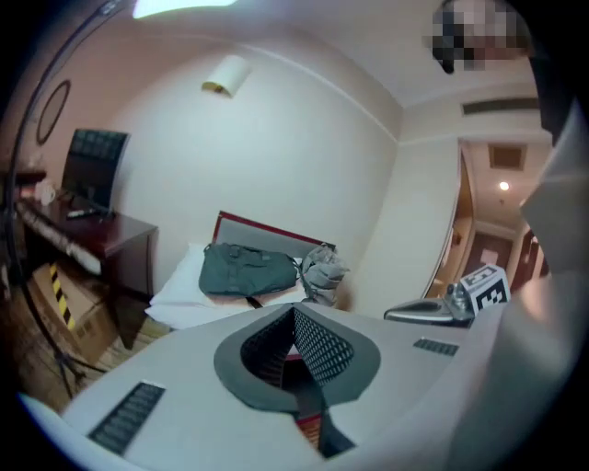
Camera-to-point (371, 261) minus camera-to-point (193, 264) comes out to 626 mm.
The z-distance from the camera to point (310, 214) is 990 mm.
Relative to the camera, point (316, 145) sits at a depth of 886 mm.
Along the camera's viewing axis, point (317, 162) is 917 mm out.
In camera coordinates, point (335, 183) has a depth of 1000 mm.
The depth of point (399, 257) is 978 mm.
